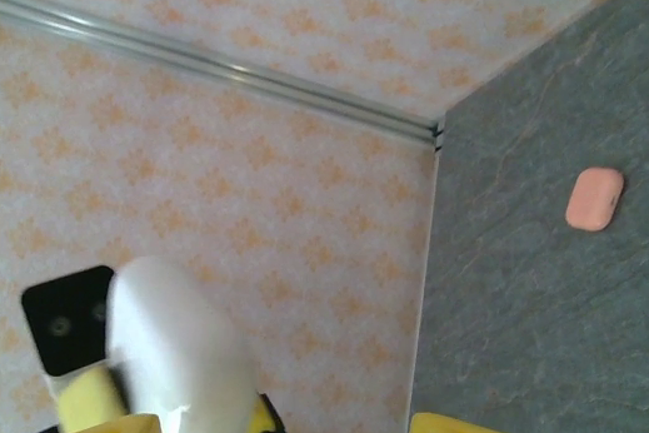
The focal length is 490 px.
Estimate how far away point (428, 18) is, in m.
0.620
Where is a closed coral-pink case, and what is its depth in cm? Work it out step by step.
Location: (594, 198)
Edges: (585, 230), (605, 168)
Size in the image = sqrt((605 - 585)**2 + (230 - 168)**2) = 65 px
Physical size ~ 6.0 cm
Distance from the camera = focal length * physical size / size in the image = 490 * 6.0 / 65 = 45.2 cm
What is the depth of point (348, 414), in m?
0.787
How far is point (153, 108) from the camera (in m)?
0.767
